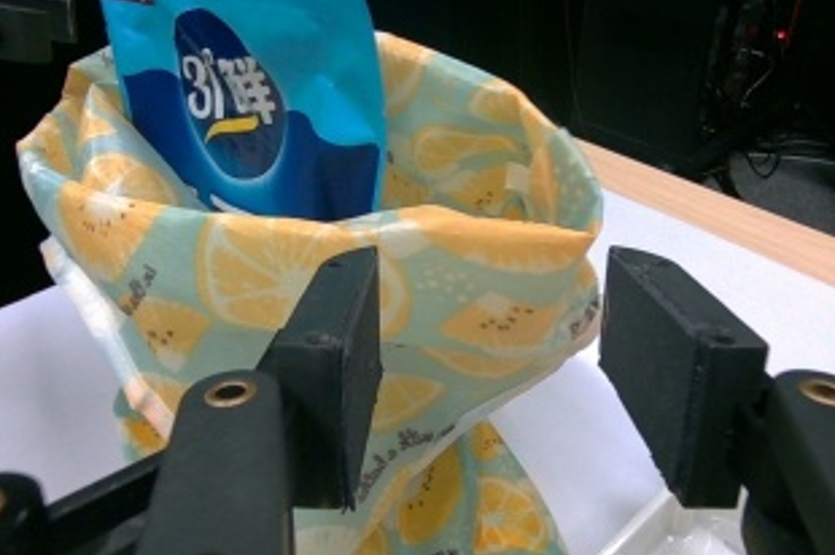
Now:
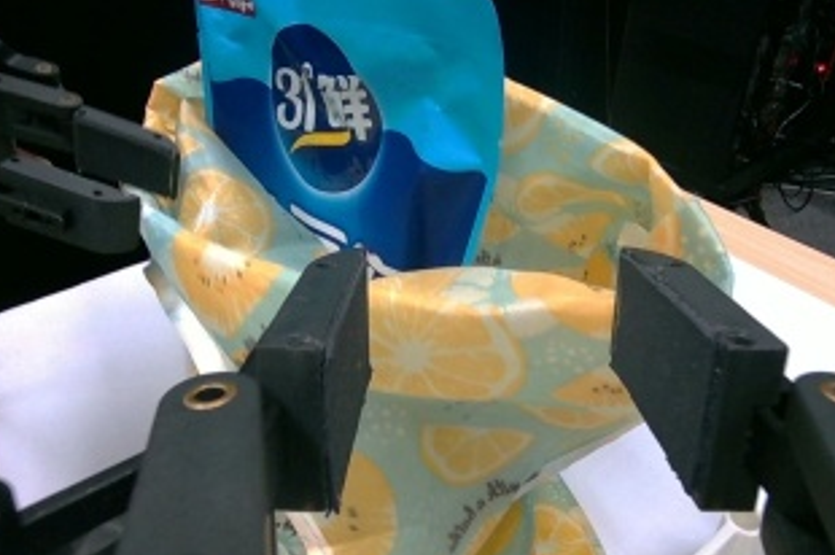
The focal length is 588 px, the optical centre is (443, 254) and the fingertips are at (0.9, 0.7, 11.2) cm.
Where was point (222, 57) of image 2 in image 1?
[130, 50]
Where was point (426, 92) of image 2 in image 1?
[318, 69]
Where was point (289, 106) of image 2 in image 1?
[198, 95]
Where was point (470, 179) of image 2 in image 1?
[366, 152]
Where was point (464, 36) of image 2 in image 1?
[338, 5]
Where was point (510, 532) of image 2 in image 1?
[452, 503]
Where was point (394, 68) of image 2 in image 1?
[284, 46]
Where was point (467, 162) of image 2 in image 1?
[362, 136]
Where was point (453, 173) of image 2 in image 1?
[351, 148]
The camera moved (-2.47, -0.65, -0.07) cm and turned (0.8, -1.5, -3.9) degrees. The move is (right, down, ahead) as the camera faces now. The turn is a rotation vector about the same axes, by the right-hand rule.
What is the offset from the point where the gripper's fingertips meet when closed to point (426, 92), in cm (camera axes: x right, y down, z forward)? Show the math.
In image 1: (318, 69)
Lens distortion: small
Corrected for the turn = (318, 69) rotated by (-0.8, 1.5, 3.9) degrees = (347, 71)
Disparity in x = 347 - 426 = -79 px
Pixels from centre = 347 - 443 = -96 px
Depth = (focal length · move right - pixels from centre · move ahead) / disparity = (588 · (-2.47) - (-96) · (-0.07)) / (-79) = (-1452.36 - 6.72) / (-79) = -1459.08 / (-79) = 18.5 cm
Right of the camera = (x - centre x) · depth / focal length = (426 - 443) · 18.5 / 588 = -0.5 cm
Down from the camera = (y - centre y) · depth / focal length = (92 - 254) · 18.5 / 588 = -5.1 cm
From the fingertips = (right, down, depth) - fingertips = (-0.5, -5.1, 18.5) - (0.9, 0.7, 11.2) = (-1.4, -5.8, 7.3) cm
Between the fingers? no
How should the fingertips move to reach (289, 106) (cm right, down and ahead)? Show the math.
In image 1: (198, 95)
Lens distortion: small
Corrected for the turn = (198, 95) rotated by (-0.8, 1.5, 3.9) degrees = (228, 90)
Disparity in x = 228 - 289 = -61 px
Pixels from centre = 228 - 443 = -215 px
Depth = (focal length · move right - pixels from centre · move ahead) / disparity = (588 · (-2.47) - (-215) · (-0.07)) / (-61) = (-1452.36 - 15.05) / (-61) = -1467.41 / (-61) = 24.1 cm
Right of the camera = (x - centre x) · depth / focal length = (289 - 443) · 24.1 / 588 = -6.3 cm
Down from the camera = (y - centre y) · depth / focal length = (106 - 254) · 24.1 / 588 = -6.1 cm
From the fingertips = (right, down, depth) - fingertips = (-6.3, -6.1, 24.1) - (0.9, 0.7, 11.2) = (-7.2, -6.8, 12.9) cm
Between the fingers? no
